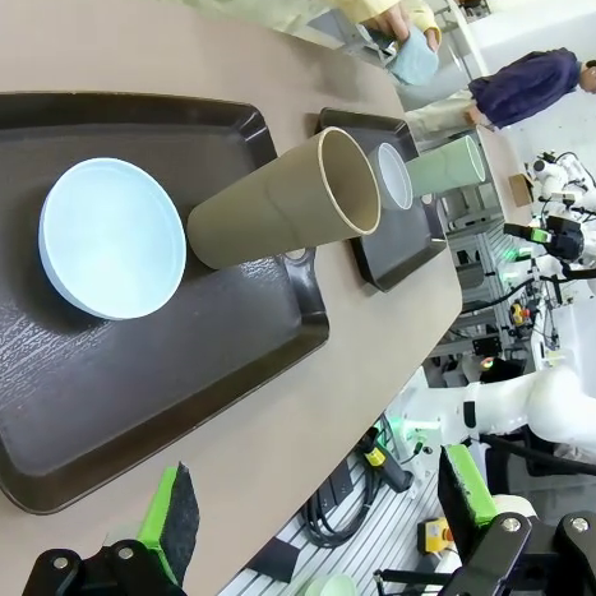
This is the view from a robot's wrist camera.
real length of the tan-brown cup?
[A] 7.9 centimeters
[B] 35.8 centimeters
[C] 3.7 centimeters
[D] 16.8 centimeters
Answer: D
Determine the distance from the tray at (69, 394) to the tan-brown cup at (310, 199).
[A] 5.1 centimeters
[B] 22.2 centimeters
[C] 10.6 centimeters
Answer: B
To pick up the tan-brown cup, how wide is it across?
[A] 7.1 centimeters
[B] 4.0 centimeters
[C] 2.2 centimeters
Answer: A
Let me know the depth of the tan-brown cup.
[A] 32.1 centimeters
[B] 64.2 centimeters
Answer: A
